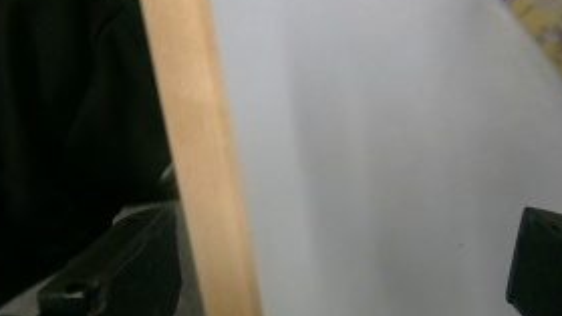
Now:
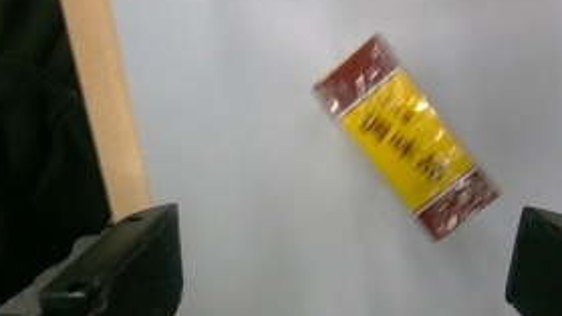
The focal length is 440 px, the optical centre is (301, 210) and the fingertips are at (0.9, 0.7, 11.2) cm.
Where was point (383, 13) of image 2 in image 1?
out of view
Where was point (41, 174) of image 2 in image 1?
[79, 104]
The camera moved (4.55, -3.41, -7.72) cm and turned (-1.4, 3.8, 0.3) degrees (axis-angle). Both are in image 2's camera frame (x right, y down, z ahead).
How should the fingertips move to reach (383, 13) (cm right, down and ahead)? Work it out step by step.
Match in image 1: out of view, so can't triangulate
Depth by eye ~ 23.4 cm
Right of the camera = (x - centre x) * depth / focal length = (383 - 301) * 23.4 / 440 = 4.4 cm
Down from the camera = (y - centre y) * depth / focal length = (13 - 210) * 23.4 / 440 = -10.5 cm
From the fingertips = (right, down, depth) - fingertips = (4.4, -10.5, 23.4) - (0.9, 0.7, 11.2) = (3.5, -11.2, 12.2) cm
Would the fingertips close on that exact spot? no
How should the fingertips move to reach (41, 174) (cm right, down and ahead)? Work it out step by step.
Match in image 1: (79, 104)
Lens distortion: small
Without the rotation = (79, 104) rotated by (1.4, -3.8, -0.3) degrees = (39, 90)
Parallax in y = 90 - 174 = -84 px
Pixels from centre = 90 - 210 = -120 px
Depth = (focal length * move down - pixels from centre * move ahead) / parallax = (440 * (-3.41) - (-120) * (-7.72)) / (-84) = (-1500.4 - 926.4) / (-84) = -2426.8 / (-84) = 28.9 cm
Right of the camera ~ -17.3 cm
Down from the camera ~ -2.4 cm
From the fingertips = (right, down, depth) - fingertips = (-17.3, -2.4, 28.9) - (0.9, 0.7, 11.2) = (-18.2, -3.1, 17.7) cm
Would the fingertips close on that exact spot? no
